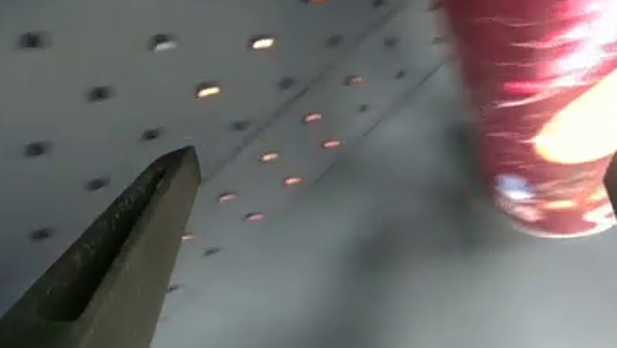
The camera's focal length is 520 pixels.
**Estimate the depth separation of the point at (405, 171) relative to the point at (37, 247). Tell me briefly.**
About 4 centimetres further away.

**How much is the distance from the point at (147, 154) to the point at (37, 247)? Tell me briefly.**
5 centimetres

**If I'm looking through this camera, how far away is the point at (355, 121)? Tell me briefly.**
Depth: 26 centimetres.

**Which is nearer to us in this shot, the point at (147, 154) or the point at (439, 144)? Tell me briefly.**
That would be the point at (147, 154).

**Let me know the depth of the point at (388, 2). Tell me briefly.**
22 centimetres or so.

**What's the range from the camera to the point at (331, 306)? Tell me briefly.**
About 23 centimetres.

